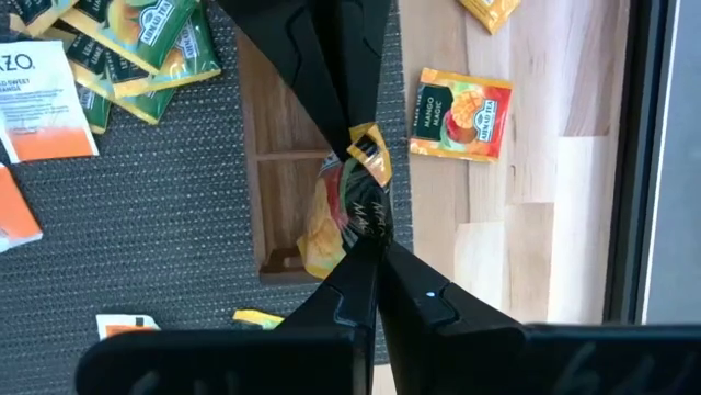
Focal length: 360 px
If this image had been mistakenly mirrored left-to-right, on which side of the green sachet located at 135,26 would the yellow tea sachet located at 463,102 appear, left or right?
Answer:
left
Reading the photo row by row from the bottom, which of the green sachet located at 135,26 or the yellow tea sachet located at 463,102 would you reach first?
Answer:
the yellow tea sachet
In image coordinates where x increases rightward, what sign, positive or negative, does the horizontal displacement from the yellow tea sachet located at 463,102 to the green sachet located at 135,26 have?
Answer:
negative
